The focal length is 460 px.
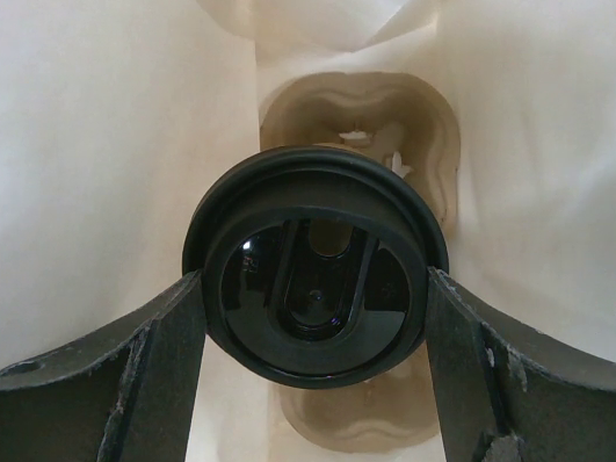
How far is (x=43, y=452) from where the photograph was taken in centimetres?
6.3

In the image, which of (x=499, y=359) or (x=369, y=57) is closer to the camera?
(x=499, y=359)

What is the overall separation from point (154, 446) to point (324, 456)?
0.207 meters

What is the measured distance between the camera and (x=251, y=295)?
150mm

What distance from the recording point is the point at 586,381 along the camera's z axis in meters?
0.061

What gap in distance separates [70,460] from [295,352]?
0.313 ft

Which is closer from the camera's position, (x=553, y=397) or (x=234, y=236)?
(x=553, y=397)

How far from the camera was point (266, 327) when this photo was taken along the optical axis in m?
0.155

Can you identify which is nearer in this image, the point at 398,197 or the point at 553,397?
the point at 553,397

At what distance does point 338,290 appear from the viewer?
151 mm

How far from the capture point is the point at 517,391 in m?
0.078

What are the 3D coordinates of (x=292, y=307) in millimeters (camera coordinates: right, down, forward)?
(-5, 26, 155)

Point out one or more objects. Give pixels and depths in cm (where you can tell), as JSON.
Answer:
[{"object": "takeout coffee", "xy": [314, 281], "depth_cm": 15.2}, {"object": "moulded-pulp carrier", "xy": [356, 106]}]

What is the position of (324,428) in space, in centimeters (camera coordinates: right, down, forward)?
(1.0, 12.1, 27.8)

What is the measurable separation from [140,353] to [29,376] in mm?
24

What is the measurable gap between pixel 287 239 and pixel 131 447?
0.242 ft

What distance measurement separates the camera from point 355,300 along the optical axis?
0.150 metres

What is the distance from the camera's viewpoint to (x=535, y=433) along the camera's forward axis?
7.1cm
